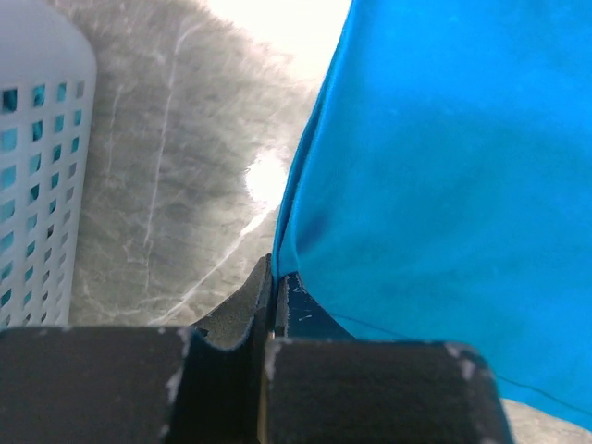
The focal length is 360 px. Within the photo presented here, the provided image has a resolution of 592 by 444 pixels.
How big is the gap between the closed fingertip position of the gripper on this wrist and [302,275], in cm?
1.5

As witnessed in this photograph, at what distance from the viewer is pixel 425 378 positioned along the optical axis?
0.031m

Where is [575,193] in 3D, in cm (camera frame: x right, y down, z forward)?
(11.0, -1.2, 14.1)

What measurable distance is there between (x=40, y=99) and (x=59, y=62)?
0.015 meters

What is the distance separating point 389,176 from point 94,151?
128 mm

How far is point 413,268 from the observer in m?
0.156

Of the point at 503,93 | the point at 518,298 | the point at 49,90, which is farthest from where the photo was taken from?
the point at 518,298

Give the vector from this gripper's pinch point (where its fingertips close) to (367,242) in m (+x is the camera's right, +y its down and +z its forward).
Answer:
(0.037, -0.010, 0.004)

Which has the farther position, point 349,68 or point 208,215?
point 208,215

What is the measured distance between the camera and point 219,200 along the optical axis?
16.0 cm

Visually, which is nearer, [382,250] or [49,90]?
[49,90]

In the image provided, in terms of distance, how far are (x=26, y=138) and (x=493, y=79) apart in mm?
155

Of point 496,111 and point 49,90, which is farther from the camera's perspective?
point 496,111

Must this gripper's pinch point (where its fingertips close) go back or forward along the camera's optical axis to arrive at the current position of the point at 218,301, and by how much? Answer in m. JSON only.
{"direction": "forward", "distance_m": 0.029}

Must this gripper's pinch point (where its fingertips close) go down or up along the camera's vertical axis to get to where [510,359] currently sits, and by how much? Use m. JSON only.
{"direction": "down", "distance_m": 0.045}

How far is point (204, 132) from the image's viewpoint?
0.151m

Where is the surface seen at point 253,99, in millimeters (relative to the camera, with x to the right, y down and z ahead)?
(-16, -50, 144)

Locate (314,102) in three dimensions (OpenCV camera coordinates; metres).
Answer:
(0.008, -0.048, 0.142)

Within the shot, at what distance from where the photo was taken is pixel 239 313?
90 mm

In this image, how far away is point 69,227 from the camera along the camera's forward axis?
15.5cm

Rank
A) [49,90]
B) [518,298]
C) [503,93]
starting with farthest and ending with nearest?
[518,298]
[503,93]
[49,90]

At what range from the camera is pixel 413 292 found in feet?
0.525

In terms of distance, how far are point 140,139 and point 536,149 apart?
16.0 centimetres

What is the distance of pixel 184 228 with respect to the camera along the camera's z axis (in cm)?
16.7

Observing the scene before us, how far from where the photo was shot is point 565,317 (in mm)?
158

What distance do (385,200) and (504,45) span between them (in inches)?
2.69

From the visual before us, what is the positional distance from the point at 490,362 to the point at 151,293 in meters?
0.167
